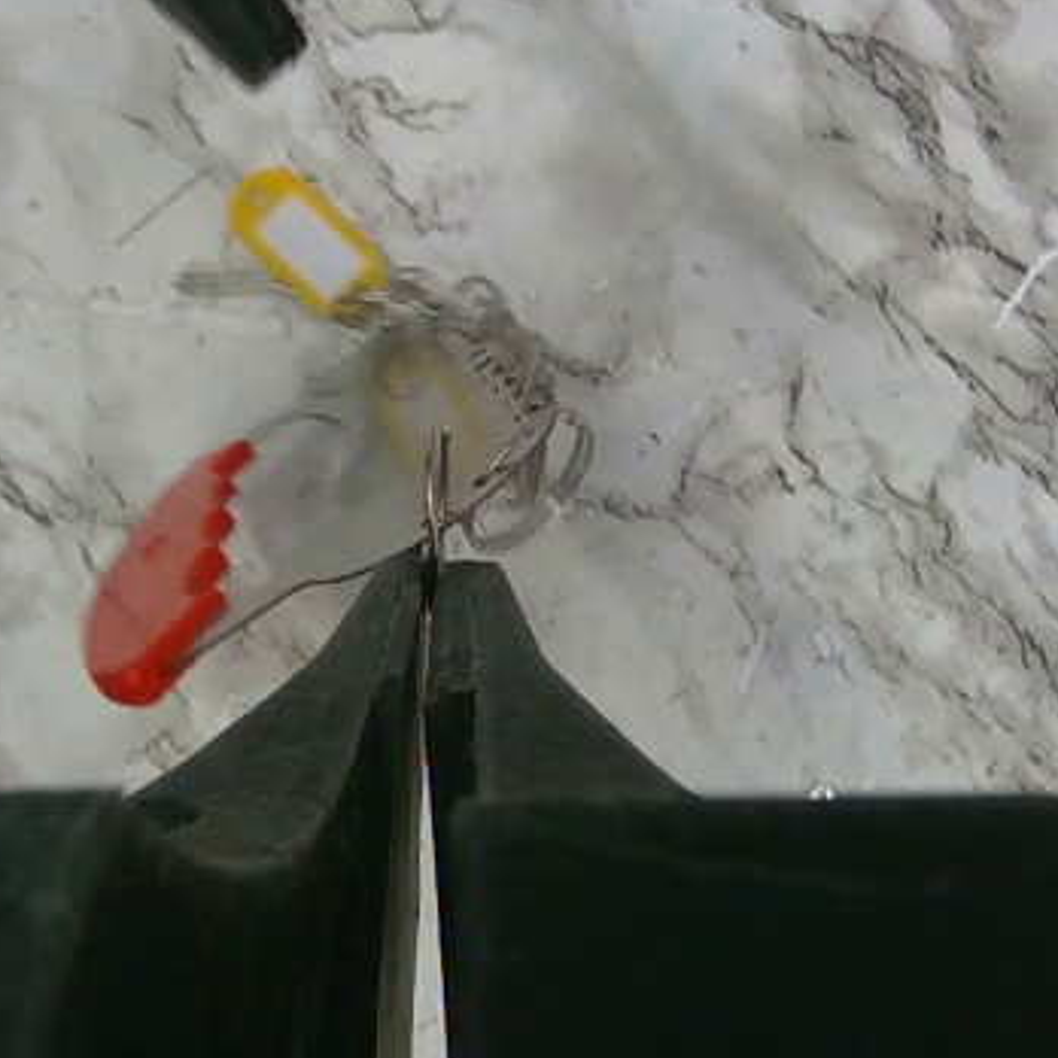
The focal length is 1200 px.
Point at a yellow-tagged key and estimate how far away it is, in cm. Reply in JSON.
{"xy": [299, 244], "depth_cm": 30.3}
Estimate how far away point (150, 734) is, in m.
0.29
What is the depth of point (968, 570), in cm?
26.7
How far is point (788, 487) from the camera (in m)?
0.28
